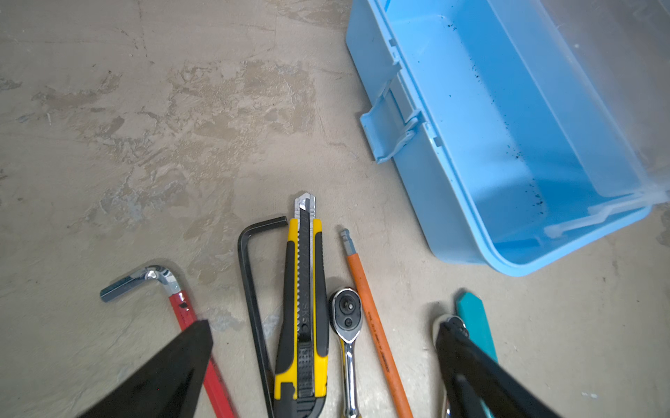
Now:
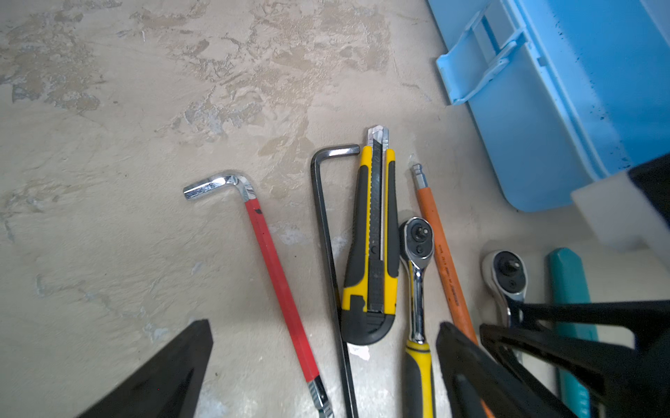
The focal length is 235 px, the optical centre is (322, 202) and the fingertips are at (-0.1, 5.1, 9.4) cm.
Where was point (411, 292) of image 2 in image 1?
[343, 364]
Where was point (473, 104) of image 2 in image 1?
[397, 160]
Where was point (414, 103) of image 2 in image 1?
[342, 162]
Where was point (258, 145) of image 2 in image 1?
[182, 228]
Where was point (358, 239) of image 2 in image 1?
[287, 320]
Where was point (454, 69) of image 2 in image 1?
[376, 128]
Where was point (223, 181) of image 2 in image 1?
[144, 276]
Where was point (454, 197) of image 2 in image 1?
[384, 255]
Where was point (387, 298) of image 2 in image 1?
[318, 379]
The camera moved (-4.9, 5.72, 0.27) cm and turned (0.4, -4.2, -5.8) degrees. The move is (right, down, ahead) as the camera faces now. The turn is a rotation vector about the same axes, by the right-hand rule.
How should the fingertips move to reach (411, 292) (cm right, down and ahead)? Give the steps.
Same point in image 1: (343, 364)
Lens distortion: small
Without the rotation = (343, 364) rotated by (-0.4, 4.2, 5.8) degrees = (344, 370)
Parallax in y = 370 - 292 = 78 px
Pixels from centre = 370 - 202 = 168 px
Depth = (focal length × move down - pixels from centre × move ahead) / parallax = (235 × 5.72 - 168 × 0.27) / 78 = (1344.2 - 45.36) / 78 = 1298.84 / 78 = 16.7 cm
Right of the camera ≈ 6.4 cm
Down from the camera ≈ 6.1 cm
Offset = (right, down, depth) - fingertips = (6.4, 6.1, 16.7) - (-0.1, 5.1, 9.4) = (6.5, 1.0, 7.3) cm
Between the fingers? no
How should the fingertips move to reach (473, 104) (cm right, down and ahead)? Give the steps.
Same point in image 1: (397, 160)
Lens distortion: small
Without the rotation = (397, 160) rotated by (-0.4, 4.2, 5.8) degrees = (420, 169)
Parallax in y = 169 - 104 = 65 px
Pixels from centre = 169 - 202 = -33 px
Depth = (focal length × move down - pixels from centre × move ahead) / parallax = (235 × 5.72 - (-33) × 0.27) / 65 = (1344.2 - (-8.91)) / 65 = 1353.11 / 65 = 20.8 cm
Right of the camera ≈ 13.6 cm
Down from the camera ≈ -8.2 cm
Offset = (right, down, depth) - fingertips = (13.6, -8.2, 20.8) - (-0.1, 5.1, 9.4) = (13.7, -13.3, 11.4) cm
Between the fingers? no
